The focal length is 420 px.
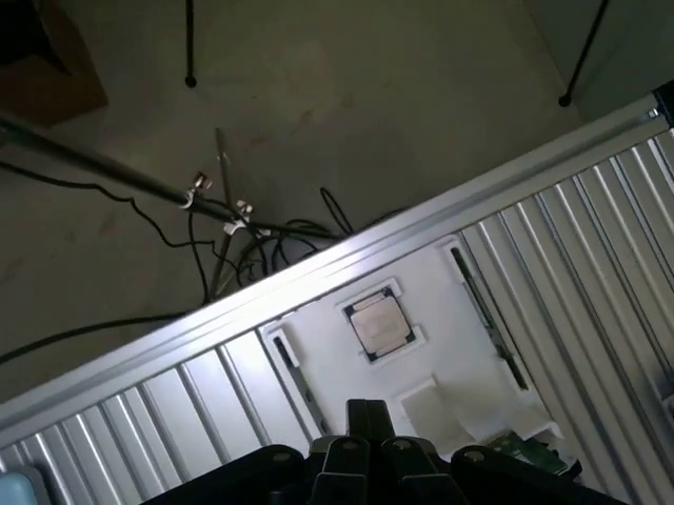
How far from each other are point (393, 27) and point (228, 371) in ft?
4.06

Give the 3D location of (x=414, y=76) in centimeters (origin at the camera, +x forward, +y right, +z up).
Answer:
(125.5, 23.8, 55.1)

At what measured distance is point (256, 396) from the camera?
1.213 feet

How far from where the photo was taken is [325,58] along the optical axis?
125.6cm

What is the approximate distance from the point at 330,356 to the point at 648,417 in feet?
0.96

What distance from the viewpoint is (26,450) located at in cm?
36.6

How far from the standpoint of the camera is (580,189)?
382mm

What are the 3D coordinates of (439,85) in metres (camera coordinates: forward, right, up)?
(1.253, 0.314, 0.522)

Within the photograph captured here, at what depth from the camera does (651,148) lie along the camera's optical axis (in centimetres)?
38.2

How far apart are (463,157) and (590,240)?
91.3 cm

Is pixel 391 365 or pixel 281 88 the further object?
pixel 281 88

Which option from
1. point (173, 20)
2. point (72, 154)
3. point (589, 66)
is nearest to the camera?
point (72, 154)

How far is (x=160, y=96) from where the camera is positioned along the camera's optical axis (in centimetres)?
124.0

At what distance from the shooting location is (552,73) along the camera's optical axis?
1259 millimetres

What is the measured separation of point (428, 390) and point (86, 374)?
303 mm

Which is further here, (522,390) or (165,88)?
(165,88)

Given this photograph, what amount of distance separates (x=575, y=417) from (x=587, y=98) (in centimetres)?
116.0

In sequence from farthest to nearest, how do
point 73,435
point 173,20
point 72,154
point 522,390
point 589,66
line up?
point 173,20 → point 589,66 → point 73,435 → point 522,390 → point 72,154

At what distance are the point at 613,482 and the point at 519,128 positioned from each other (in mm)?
1096

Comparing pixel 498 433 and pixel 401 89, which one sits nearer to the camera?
pixel 498 433

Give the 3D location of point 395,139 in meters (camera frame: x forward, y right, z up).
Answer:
(1.237, 0.177, 0.352)

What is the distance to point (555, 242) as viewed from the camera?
1.244 feet

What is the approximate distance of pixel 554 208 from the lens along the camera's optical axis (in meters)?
0.38
